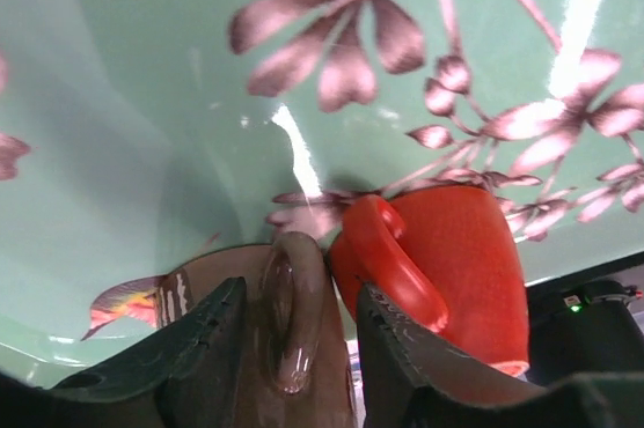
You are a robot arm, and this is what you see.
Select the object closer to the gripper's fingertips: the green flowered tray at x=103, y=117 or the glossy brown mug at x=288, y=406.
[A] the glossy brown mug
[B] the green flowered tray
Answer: [A]
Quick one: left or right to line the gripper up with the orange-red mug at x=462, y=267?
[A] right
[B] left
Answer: [A]
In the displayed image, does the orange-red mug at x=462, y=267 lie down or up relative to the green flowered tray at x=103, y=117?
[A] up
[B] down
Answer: [B]
